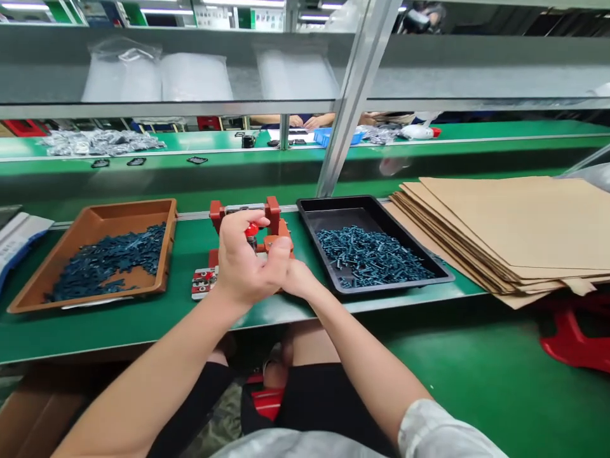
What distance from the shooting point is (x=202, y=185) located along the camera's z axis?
863 millimetres

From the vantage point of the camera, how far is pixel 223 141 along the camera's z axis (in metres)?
3.265

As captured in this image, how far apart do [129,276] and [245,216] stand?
0.451m

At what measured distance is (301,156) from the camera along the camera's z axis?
3.864 ft

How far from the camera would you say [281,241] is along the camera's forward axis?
203 mm

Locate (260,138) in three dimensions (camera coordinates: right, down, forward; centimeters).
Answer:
(-28.0, -75.8, 122.2)

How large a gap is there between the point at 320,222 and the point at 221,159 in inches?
27.22

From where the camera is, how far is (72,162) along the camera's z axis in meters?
0.808

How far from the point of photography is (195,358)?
214 millimetres

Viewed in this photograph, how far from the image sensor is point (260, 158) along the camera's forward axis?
110.1 cm

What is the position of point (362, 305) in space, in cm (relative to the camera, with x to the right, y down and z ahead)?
(11.8, 21.7, 44.6)

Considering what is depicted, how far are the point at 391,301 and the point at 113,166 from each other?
1.273m

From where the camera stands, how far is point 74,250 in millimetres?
411

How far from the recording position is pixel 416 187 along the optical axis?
2.378 ft

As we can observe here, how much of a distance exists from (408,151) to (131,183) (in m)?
1.723

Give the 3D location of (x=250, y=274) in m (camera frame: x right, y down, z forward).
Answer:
(-0.054, 0.059, 0.190)

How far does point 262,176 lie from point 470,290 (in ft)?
3.334
